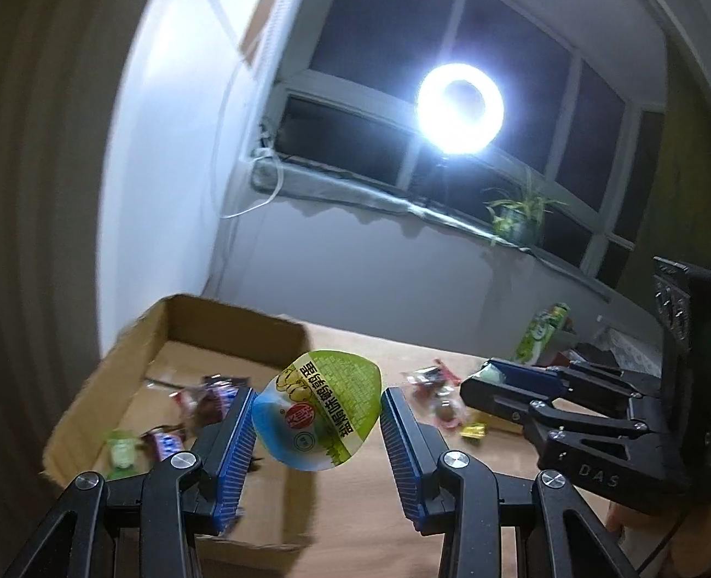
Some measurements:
### When you look at this photo, can you tell me which of the two, the surface at (550, 303) or the jelly cup at (318, 409), is positioned farther away from the camera that took it?
the surface at (550, 303)

### How far is the surface at (253, 85) from me, looking through this camera?
26.0 inches

### What distance separates the surface at (375, 170) from the camera?
63.8 inches

### Find the distance between the surface at (114, 143) and the camera.
6.1 inches

